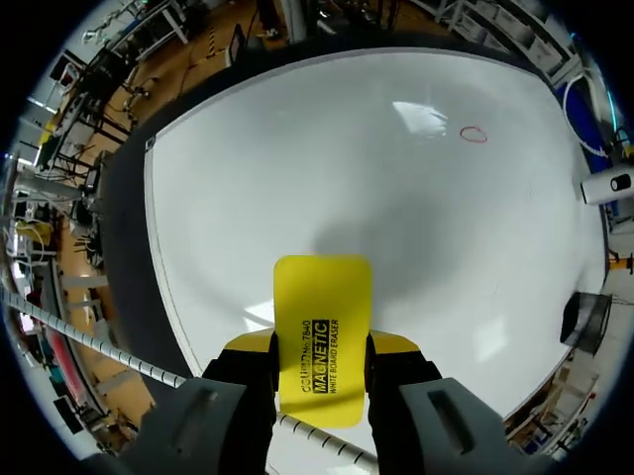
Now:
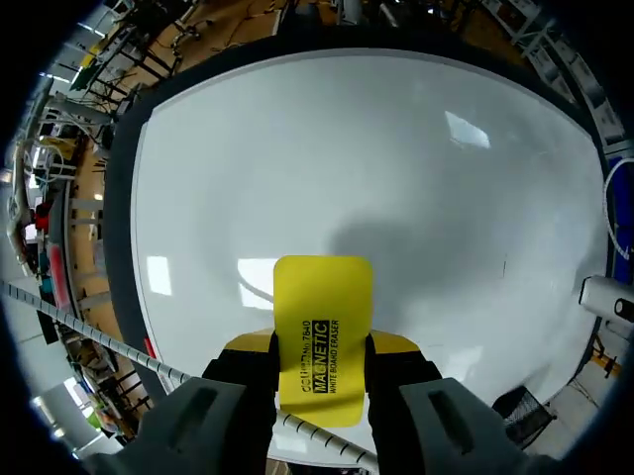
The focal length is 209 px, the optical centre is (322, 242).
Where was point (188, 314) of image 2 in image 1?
hidden
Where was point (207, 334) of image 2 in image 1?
hidden
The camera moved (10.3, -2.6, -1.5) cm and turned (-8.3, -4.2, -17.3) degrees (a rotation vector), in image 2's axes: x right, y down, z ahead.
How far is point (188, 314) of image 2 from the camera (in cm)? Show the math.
Match in image 1: hidden, so can't triangulate
Estimated depth ≈ 19.4 cm
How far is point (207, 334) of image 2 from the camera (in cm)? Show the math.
Match in image 1: hidden, so can't triangulate
Estimated depth ≈ 19.1 cm
